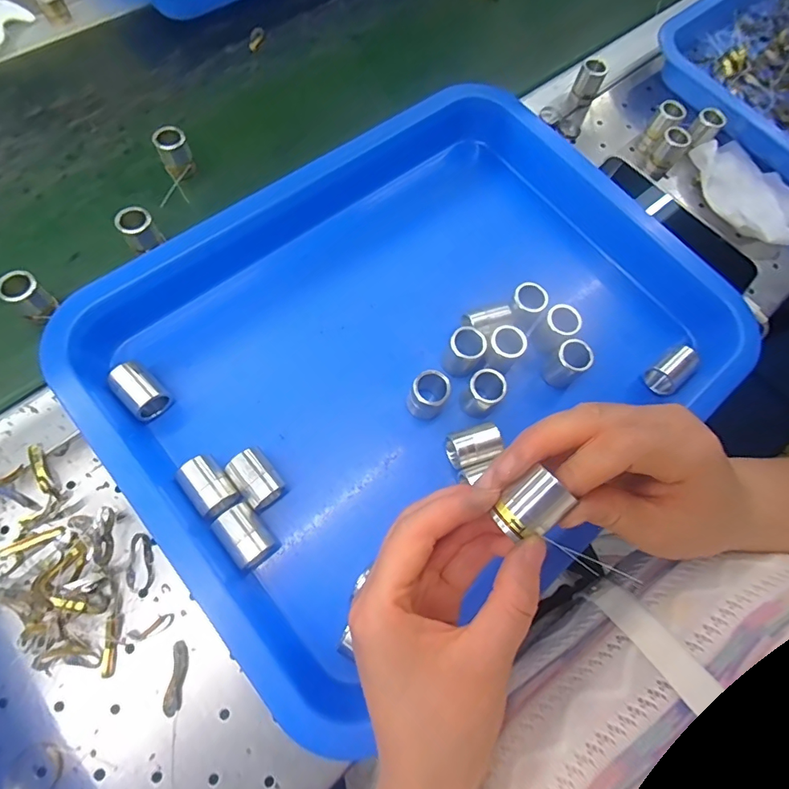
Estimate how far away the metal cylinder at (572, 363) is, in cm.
31.3
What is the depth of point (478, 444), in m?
0.28
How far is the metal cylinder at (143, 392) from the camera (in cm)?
28.1
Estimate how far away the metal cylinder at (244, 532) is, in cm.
26.1
